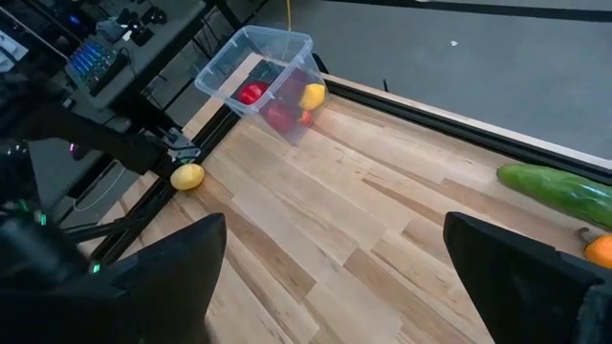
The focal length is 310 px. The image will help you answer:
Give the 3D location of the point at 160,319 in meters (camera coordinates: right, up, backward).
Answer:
(-0.034, -0.033, -0.068)

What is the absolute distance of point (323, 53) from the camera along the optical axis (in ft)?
7.344

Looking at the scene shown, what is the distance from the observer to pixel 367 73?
1940 millimetres

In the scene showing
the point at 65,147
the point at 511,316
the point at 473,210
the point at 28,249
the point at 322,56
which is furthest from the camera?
the point at 322,56

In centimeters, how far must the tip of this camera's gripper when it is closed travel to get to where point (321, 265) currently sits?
41.1

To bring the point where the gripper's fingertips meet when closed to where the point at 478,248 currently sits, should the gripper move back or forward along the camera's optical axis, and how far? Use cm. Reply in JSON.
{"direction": "back", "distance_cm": 2.1}

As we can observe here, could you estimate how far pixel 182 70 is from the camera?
310.4 cm

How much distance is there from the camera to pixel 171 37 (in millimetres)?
931

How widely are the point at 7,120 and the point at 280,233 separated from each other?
0.417 meters

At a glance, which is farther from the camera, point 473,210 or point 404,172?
point 404,172

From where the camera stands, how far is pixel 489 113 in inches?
56.63

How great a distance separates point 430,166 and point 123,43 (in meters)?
1.060

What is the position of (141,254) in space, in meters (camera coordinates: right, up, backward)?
(-0.041, -0.020, -0.074)

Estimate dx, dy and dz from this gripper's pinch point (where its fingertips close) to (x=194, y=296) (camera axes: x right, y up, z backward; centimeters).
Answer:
(-4.2, -1.5, 2.5)

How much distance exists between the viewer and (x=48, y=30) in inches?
99.50

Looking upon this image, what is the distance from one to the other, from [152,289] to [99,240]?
0.887m

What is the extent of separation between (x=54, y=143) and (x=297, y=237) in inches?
43.36

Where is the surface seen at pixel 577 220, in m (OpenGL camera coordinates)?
(0.325, -0.059, -0.377)

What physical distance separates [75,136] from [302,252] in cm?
41.8

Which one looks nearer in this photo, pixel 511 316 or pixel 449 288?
pixel 511 316

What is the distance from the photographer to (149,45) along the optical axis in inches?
37.66

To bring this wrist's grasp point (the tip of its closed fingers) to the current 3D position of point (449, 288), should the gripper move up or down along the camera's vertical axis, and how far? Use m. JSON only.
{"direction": "down", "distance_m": 0.132}

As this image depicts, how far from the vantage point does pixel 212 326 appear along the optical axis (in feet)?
1.738

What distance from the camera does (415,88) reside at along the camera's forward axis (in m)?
1.711

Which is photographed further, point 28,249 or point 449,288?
point 449,288

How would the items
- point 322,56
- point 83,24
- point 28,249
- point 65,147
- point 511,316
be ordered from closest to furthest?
point 511,316
point 28,249
point 65,147
point 322,56
point 83,24

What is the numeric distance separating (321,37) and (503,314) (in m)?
2.513
